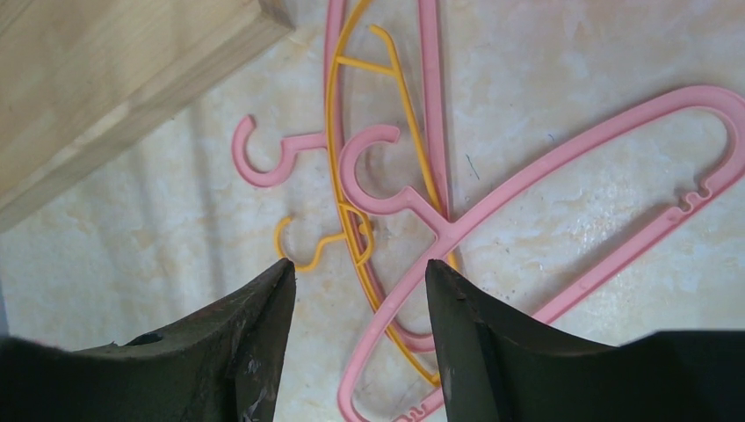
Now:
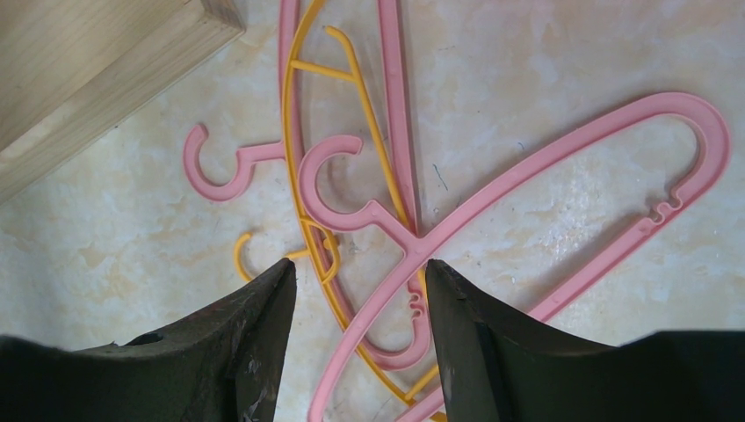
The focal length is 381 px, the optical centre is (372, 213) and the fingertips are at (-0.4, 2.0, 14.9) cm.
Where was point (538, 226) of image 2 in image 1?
[567, 214]
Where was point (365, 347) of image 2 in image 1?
[395, 330]
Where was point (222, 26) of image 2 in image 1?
[275, 26]
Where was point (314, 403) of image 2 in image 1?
[342, 384]
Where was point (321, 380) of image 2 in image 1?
[351, 361]
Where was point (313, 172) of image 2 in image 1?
[352, 160]
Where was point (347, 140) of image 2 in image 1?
[385, 129]
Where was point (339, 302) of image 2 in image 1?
[372, 285]
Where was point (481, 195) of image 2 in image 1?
[510, 184]
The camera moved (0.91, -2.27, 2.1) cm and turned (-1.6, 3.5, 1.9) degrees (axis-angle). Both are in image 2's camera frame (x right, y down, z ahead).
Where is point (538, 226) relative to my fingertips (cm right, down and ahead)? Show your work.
Match in image 1: (567, 214)
Lens distortion: small
Without the rotation = (567, 214) rotated by (1.6, -3.5, -1.9) degrees = (538, 198)
Shift in y = 198 − 226 = -28 px
Pixels from centre = 198 − 213 = -15 px
Depth = (focal length × move down − pixels from centre × move ahead) / shift = (381 × (-2.27) − (-15) × 2.1) / (-28) = (-864.87 − (-31.5)) / (-28) = -833.37 / (-28) = 29.8 cm
Right of the camera = (x − centre x) × depth / focal length = (538 − 372) × 29.8 / 381 = 13.0 cm
Down from the camera = (y − centre y) × depth / focal length = (226 − 213) × 29.8 / 381 = 1.0 cm
From the fingertips = (right, down, depth) − fingertips = (13.0, 1.0, 29.8) − (-0.4, 2.0, 14.9) = (13.4, -1.0, 14.9) cm
Would the fingertips close on that exact spot? no
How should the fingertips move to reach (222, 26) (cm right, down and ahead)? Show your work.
Match in image 1: (275, 26)
Lens distortion: small
Without the rotation = (275, 26) rotated by (1.6, -3.5, -1.9) degrees = (242, 13)
Shift in x = 242 − 222 = 20 px
Pixels from centre = 242 − 372 = -130 px
Depth = (focal length × move right − pixels from centre × move ahead) / shift = (381 × 0.91 − (-130) × 2.1) / 20 = (346.71 − (-273)) / 20 = 619.71 / 20 = 31.0 cm
Right of the camera ≈ -12.4 cm
Down from the camera ≈ -15.4 cm
From the fingertips = (right, down, depth) − fingertips = (-12.4, -15.4, 31.0) − (-0.4, 2.0, 14.9) = (-12.0, -17.4, 16.1) cm
Would the fingertips close on that exact spot? no
